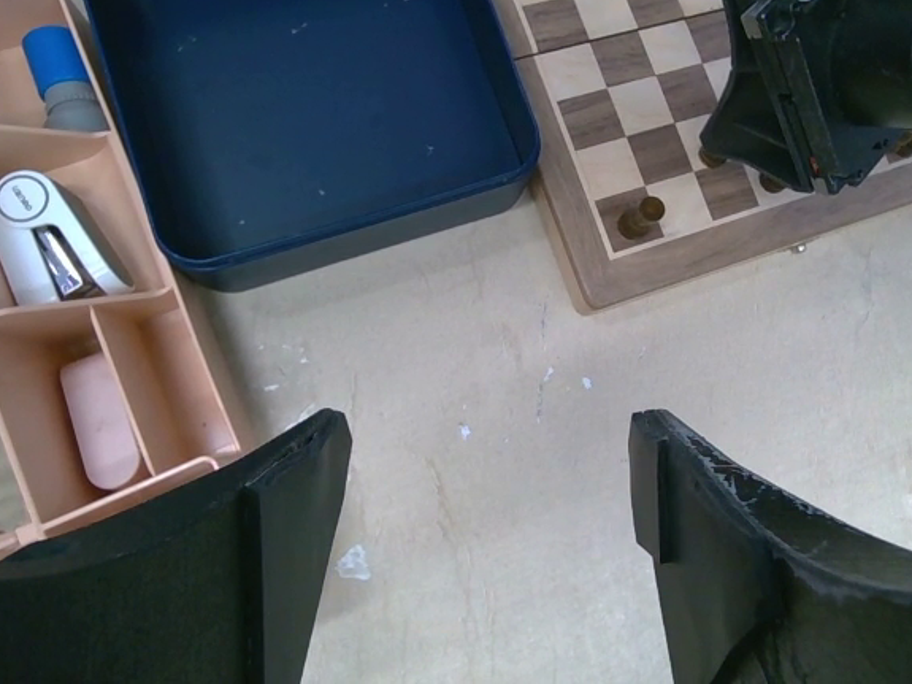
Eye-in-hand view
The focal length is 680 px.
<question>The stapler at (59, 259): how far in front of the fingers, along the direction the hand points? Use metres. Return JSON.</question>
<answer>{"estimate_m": 0.131}</answer>
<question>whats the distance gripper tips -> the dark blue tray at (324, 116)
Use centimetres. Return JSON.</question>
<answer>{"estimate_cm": 28.1}</answer>
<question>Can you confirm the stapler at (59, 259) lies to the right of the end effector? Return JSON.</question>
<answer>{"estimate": false}</answer>
